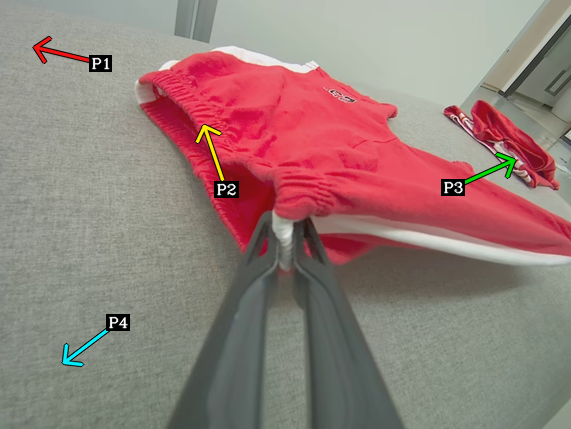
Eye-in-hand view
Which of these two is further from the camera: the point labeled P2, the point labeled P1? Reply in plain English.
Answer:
Between the point labeled P2 and the point labeled P1, the greater distance from the camera belongs to the point labeled P1.
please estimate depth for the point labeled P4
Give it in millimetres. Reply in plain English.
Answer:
The distance between the lens and the point labeled P4 is 107 mm.
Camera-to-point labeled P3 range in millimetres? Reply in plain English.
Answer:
Seen from the camera, the point labeled P3 lies at a depth of 451 mm.
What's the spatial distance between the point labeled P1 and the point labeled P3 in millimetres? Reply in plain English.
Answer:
The distance separating the point labeled P1 and the point labeled P3 is roughly 607 mm.
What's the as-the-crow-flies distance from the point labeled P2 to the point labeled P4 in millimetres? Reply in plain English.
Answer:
In the real scene, the point labeled P2 and the point labeled P4 are separated by 135 mm, point to point.
